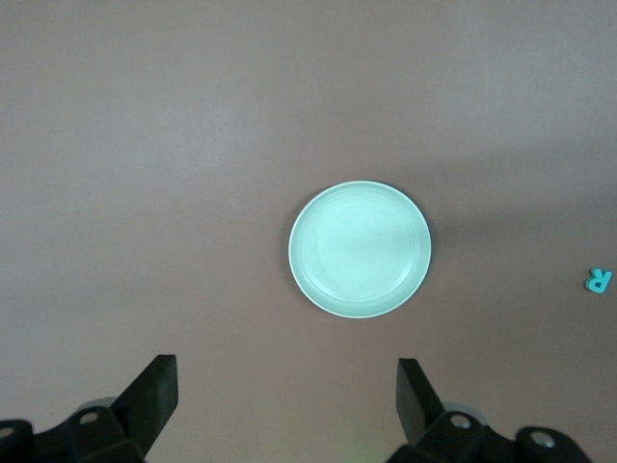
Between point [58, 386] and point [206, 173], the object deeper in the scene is point [58, 386].
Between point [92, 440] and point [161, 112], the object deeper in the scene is point [161, 112].
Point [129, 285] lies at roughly 57.0 cm from the camera.
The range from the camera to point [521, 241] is 54.2 cm.
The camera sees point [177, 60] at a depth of 49.7 cm.
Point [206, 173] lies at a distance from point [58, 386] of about 44.0 cm.
